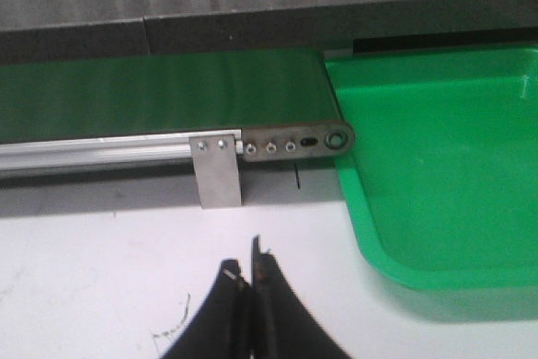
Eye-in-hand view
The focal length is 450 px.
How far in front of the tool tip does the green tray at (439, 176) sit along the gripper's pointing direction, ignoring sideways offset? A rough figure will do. ~25 cm.
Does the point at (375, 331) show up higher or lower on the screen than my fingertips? Lower.
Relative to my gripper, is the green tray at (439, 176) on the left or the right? Right.
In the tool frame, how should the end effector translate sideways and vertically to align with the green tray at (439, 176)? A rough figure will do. 16 cm to the right, 7 cm down.
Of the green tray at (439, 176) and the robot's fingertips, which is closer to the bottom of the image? The robot's fingertips.
